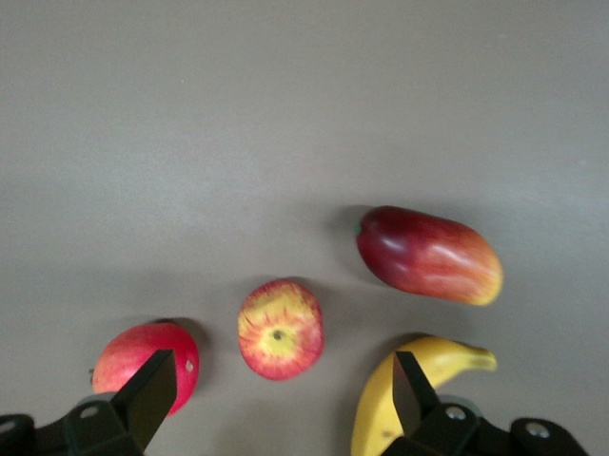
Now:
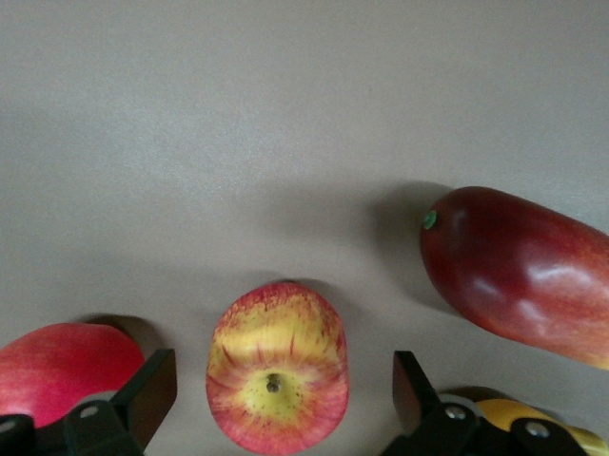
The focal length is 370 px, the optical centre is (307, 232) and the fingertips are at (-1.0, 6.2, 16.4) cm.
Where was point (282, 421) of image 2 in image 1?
[285, 356]
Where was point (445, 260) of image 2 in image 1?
[371, 252]
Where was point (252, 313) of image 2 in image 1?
[260, 298]
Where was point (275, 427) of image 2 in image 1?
[282, 360]
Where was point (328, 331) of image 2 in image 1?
[305, 301]
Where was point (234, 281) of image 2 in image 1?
[246, 285]
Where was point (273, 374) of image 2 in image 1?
[277, 330]
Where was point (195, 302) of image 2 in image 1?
[222, 302]
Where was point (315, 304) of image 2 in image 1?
[297, 288]
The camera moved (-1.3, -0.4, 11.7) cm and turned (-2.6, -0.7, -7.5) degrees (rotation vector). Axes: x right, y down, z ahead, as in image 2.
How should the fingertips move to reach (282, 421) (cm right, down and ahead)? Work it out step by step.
Match in image 1: (285, 356)
Lens distortion: small
Corrected for the turn = (285, 356) rotated by (2.6, 0.7, 7.5) degrees = (275, 334)
Parallax in y = 334 − 421 = -87 px
Pixels from centre = 334 − 232 = 102 px
Depth = (focal length × move down − pixels from centre × move ahead) ÷ parallax = (370 × (-0.4) − 102 × 11.7) ÷ (-87) = (-148 − 1193.4) ÷ (-87) = -1341.4 ÷ (-87) = 15.4 cm
Right of the camera = (x − centre x) × depth ÷ focal length = (282 − 307) × 15.4 ÷ 370 = -1.0 cm
Down from the camera = (y − centre y) × depth ÷ focal length = (421 − 232) × 15.4 ÷ 370 = 7.9 cm
From the fingertips = (right, down, depth) − fingertips = (-1.0, 7.9, 15.4) − (-1.0, 6.2, 16.4) = (0.0, 1.7, -1.0) cm
Between the fingers? maybe
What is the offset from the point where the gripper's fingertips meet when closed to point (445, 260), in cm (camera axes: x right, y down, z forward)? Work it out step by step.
Match in image 1: (371, 252)
Lens distortion: small
Corrected for the turn = (371, 252) rotated by (2.6, 0.7, 7.5) degrees = (373, 244)
Parallax in x = 373 − 445 = -72 px
Pixels from centre = 373 − 307 = 66 px
Depth = (focal length × move right − pixels from centre × move ahead) ÷ parallax = (370 × (-1.3) − 66 × 11.7) ÷ (-72) = (-481 − 772.2) ÷ (-72) = -1253.2 ÷ (-72) = 17.4 cm
Right of the camera = (x − centre x) × depth ÷ focal length = (445 − 307) × 17.4 ÷ 370 = 6.5 cm
Down from the camera = (y − centre y) × depth ÷ focal length = (260 − 232) × 17.4 ÷ 370 = 1.3 cm
From the fingertips = (right, down, depth) − fingertips = (6.5, 1.3, 17.4) − (-1.0, 6.2, 16.4) = (7.5, -4.9, 1.0) cm
Between the fingers? no
